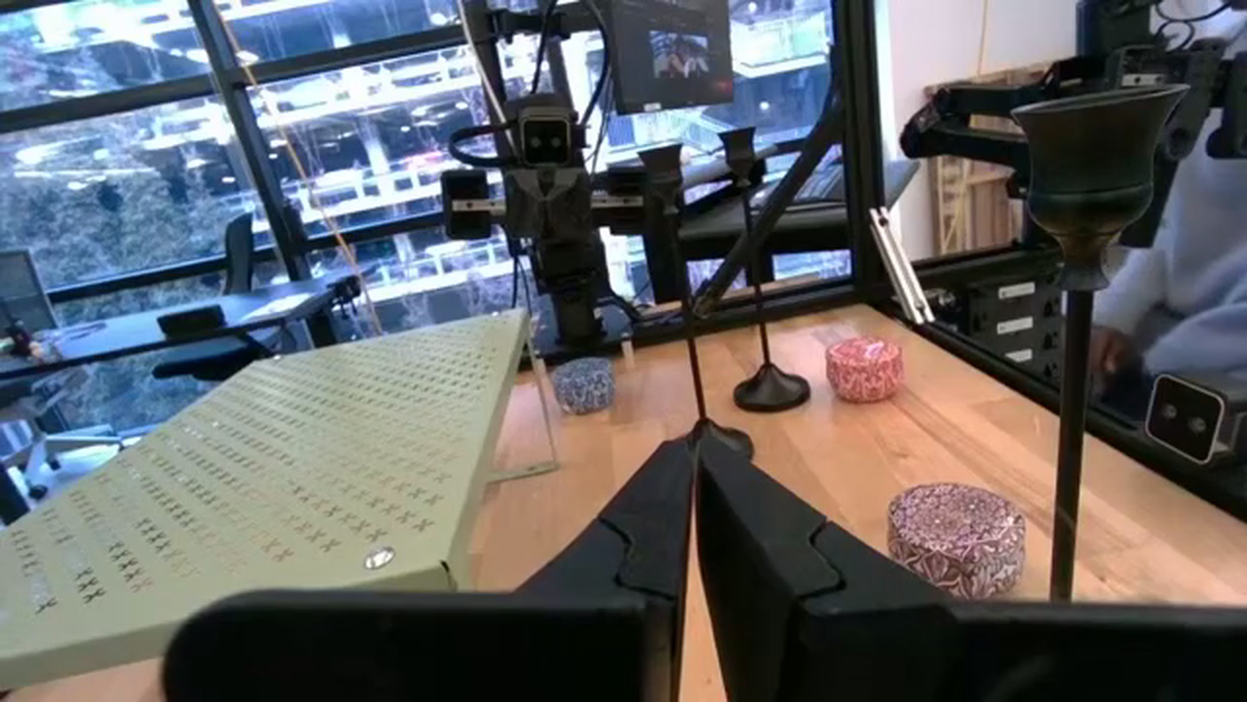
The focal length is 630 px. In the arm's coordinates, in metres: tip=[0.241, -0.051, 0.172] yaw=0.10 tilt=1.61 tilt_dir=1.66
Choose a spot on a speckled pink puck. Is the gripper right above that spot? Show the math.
Speckled pink puck: at (955, 525)
Going straight down, the gripper lands: below the image
Offset right in the image ≈ 0.131 m
Offset up in the image ≈ 0.176 m
Image right, in the arm's axes = (cos(yaw), sin(yaw)) = (cos(0.10), sin(0.10)) = (0.995, 0.100)
Image up, in the arm's axes = (-sin(yaw), cos(yaw)) = (-0.100, 0.995)
Move = offset right * image right + offset up * image up = 0.131 * (0.995, 0.100) + 0.176 * (-0.100, 0.995) = (0.113, 0.188) m
New position = tip + move = (0.241, -0.051) + (0.113, 0.188) = (0.354, 0.137) m
Length of the move = sqrt(0.113^2 + 0.188^2) = 0.219 m
Lined up (within 0.02 m)? 0.219 >= 0.02, so no
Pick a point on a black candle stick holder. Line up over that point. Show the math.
Black candle stick holder: at (1094, 133)
Going straight down, the gripper lands: below the image
Offset right in the image ≈ 0.100 m
Offset up in the image ≈ 0.047 m
Image right, in the arm's axes = (cos(yaw), sin(yaw)) = (cos(0.10), sin(0.10)) = (0.995, 0.100)
Image up, in the arm's axes = (-sin(yaw), cos(yaw)) = (-0.100, 0.995)
Move = offset right * image right + offset up * image up = 0.100 * (0.995, 0.100) + 0.047 * (-0.100, 0.995) = (0.095, 0.057) m
New position = tip + move = (0.241, -0.051) + (0.095, 0.057) = (0.336, 0.006) m
Length of the move = sqrt(0.095^2 + 0.057^2) = 0.111 m
Lined up already (within 0.02 m)? 0.111 >= 0.02, so no
